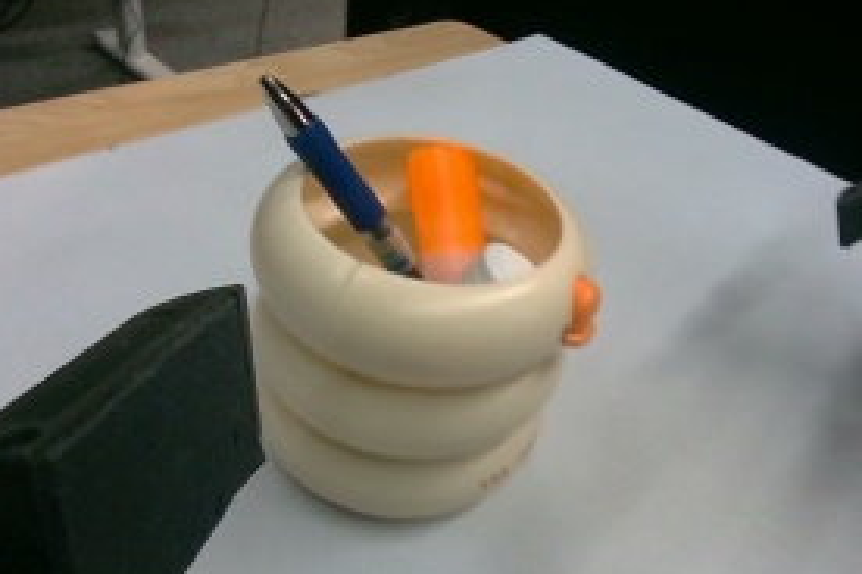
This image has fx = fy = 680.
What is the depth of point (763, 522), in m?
0.263
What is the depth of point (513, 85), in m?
0.529
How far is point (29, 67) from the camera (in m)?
1.583
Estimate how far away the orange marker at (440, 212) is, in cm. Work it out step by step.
Actual size ≈ 2.2 cm
Opposite edges: (412, 216), (481, 208)
Apparent size = sqrt((481 - 412)^2 + (216 - 208)^2) = 69 px
Distance from the camera = focal length * actual size / apparent size = 680 * 2.2 / 69 = 21.7 cm
